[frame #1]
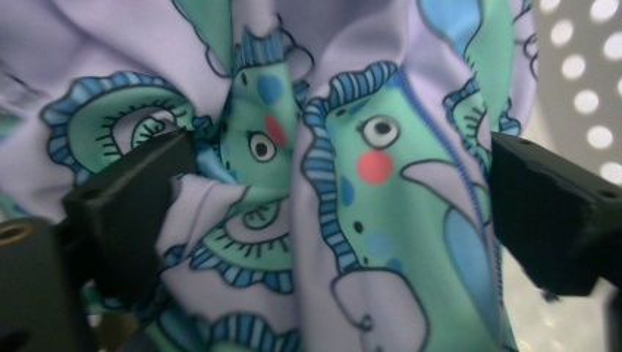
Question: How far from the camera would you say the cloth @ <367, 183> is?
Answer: ~6.7 centimetres

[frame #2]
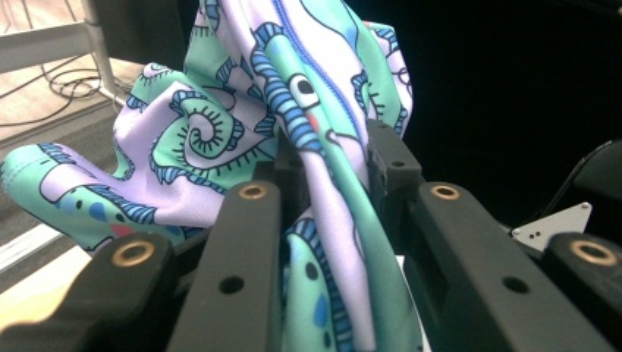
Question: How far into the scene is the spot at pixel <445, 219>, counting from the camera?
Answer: ~7.0 centimetres

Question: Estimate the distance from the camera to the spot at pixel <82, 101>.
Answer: ~185.3 centimetres

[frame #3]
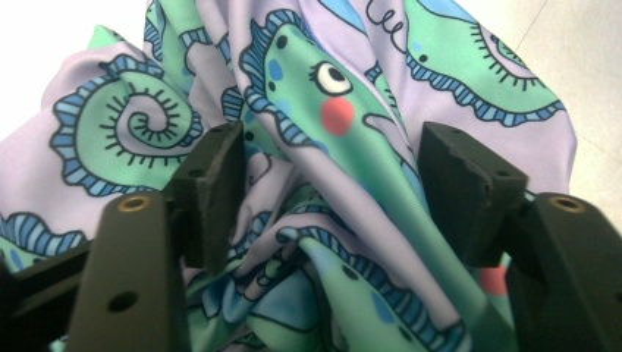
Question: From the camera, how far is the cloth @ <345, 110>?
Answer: ~6.7 centimetres

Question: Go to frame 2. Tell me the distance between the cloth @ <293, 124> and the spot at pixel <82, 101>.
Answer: ~224.8 centimetres

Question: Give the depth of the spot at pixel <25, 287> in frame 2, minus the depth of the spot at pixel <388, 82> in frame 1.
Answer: 33.9 centimetres

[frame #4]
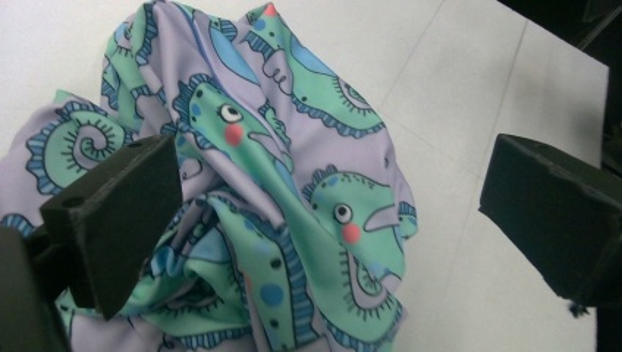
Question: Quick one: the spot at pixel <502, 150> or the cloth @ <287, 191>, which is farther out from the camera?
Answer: the cloth @ <287, 191>

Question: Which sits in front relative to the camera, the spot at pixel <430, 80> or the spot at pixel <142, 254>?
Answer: the spot at pixel <142, 254>

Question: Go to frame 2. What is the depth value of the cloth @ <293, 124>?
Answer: ~9.0 centimetres

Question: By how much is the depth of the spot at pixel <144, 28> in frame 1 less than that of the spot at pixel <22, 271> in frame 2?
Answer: 35.3 centimetres

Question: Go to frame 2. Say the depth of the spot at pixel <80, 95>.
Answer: ~189.0 centimetres

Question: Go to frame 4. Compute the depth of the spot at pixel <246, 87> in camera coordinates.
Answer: ~13.8 centimetres

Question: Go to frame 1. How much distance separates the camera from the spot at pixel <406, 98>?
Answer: ~7.0 centimetres

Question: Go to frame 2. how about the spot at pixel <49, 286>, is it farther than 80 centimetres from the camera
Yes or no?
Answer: no

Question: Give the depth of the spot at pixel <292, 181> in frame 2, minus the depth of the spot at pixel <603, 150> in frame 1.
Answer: -3.7 centimetres

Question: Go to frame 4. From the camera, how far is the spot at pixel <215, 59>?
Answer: ~13.8 centimetres

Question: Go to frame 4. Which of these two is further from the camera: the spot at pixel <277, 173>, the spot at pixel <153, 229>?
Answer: the spot at pixel <277, 173>

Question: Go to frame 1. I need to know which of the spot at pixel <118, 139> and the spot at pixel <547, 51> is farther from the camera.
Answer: the spot at pixel <547, 51>

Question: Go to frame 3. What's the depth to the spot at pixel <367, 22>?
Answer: ~9.5 centimetres

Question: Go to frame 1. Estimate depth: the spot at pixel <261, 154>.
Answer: ~8.5 centimetres

